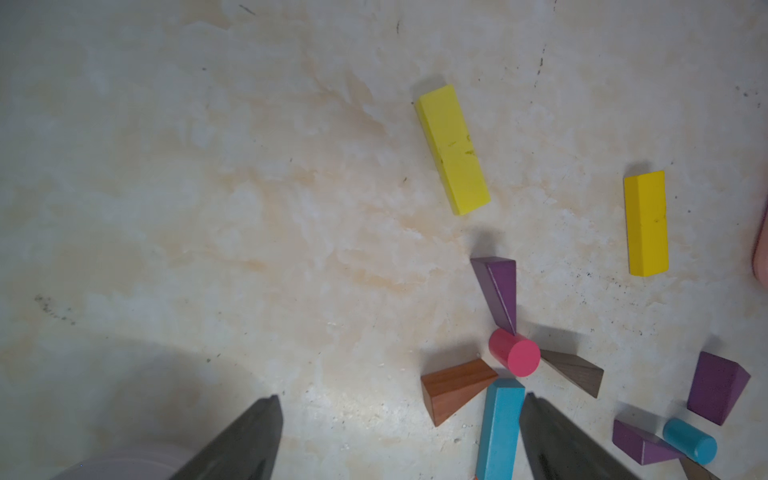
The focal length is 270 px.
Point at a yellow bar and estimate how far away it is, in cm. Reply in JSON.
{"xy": [438, 109], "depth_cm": 20.3}
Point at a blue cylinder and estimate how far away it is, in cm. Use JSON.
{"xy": [697, 444], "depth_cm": 26.6}
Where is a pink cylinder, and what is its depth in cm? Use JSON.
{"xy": [516, 351], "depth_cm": 21.6}
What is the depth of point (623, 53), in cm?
24.3
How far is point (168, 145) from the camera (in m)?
0.18
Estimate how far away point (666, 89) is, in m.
0.26
